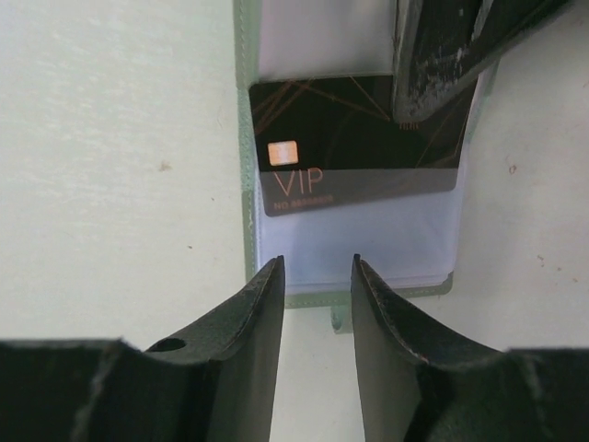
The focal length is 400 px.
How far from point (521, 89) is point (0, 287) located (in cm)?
24.2

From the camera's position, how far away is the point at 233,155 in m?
0.166

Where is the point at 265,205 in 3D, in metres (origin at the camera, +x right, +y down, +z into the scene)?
(-0.011, -0.006, 0.162)

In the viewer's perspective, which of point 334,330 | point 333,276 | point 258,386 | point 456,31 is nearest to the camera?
point 258,386

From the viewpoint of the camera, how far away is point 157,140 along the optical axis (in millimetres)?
160

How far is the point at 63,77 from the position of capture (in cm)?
14.9

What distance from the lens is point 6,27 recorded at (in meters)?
0.142

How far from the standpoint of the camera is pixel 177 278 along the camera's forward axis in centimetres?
18.1

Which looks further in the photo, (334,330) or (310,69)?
(334,330)

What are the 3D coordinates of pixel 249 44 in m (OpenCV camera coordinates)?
(-0.016, -0.065, 0.146)

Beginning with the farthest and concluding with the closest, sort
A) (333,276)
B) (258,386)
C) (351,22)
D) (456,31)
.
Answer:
(333,276)
(351,22)
(456,31)
(258,386)

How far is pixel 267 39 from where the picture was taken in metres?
0.145

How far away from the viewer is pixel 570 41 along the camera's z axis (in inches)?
6.72

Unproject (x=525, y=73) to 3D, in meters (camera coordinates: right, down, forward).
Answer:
(0.105, -0.067, 0.173)

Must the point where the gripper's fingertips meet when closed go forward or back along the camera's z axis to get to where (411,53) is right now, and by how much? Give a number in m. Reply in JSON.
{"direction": "back", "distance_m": 0.024}

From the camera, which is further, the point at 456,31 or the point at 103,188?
the point at 103,188

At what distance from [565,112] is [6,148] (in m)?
0.241

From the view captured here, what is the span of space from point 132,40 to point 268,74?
0.051 metres

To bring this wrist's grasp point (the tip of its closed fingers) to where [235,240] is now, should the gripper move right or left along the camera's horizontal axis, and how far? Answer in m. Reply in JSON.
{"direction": "left", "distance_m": 0.035}

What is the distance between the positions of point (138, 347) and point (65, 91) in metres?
0.114

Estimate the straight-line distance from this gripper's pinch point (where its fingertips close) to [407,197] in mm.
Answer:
53

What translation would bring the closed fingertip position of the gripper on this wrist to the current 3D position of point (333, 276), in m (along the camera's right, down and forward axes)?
(0.009, 0.008, 0.030)

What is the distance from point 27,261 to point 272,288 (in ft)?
0.383

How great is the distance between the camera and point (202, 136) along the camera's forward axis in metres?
0.162

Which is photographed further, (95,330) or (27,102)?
(95,330)

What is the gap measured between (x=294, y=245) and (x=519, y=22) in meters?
0.113

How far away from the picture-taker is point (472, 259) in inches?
7.91
